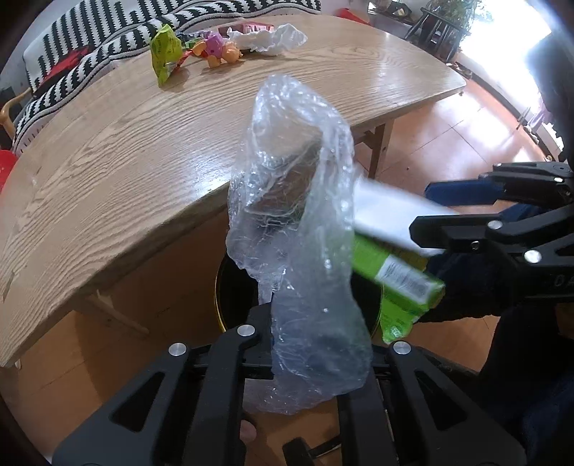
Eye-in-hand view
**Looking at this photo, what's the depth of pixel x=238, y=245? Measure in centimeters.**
11 cm.

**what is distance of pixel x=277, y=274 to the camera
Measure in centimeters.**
10 cm.

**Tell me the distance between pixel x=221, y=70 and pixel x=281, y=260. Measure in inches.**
10 in.

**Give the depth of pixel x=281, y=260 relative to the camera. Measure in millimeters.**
104 mm.

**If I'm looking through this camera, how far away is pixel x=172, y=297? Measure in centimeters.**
52 cm.

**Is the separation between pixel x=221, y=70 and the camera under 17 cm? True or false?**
False.

